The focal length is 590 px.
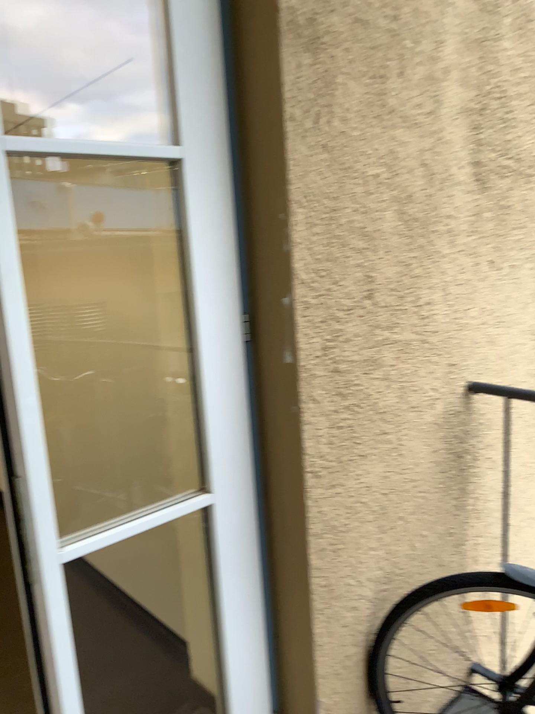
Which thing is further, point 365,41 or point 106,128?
point 106,128

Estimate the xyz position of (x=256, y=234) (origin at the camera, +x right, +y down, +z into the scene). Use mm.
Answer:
(-23, -265, 1367)

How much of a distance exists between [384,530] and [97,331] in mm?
1405

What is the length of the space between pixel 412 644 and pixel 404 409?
0.73 meters

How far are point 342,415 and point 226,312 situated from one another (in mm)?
388

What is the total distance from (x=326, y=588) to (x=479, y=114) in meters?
1.41

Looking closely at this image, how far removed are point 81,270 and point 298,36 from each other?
1486 millimetres

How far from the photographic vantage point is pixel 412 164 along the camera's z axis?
1.56m

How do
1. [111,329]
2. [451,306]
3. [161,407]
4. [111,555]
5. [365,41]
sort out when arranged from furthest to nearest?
[111,555], [111,329], [161,407], [451,306], [365,41]

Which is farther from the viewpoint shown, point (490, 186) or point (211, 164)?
point (490, 186)

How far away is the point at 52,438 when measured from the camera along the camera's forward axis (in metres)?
2.95

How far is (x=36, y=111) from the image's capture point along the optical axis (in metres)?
2.49

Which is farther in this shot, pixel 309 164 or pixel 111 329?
pixel 111 329

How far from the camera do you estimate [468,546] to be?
195 centimetres

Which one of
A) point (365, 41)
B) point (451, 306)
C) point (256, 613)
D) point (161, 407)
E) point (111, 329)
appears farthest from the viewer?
point (111, 329)

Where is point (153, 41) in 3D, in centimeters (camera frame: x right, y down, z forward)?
(-27, -74, 142)

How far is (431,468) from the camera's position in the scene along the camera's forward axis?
1.76m

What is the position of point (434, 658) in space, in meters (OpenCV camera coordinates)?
(0.53, 0.97, 1.85)

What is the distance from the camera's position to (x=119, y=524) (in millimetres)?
1243

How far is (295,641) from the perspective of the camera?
1.51 m

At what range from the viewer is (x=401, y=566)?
1.71 m

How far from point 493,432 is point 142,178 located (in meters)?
1.41

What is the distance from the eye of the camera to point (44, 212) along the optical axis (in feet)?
8.68
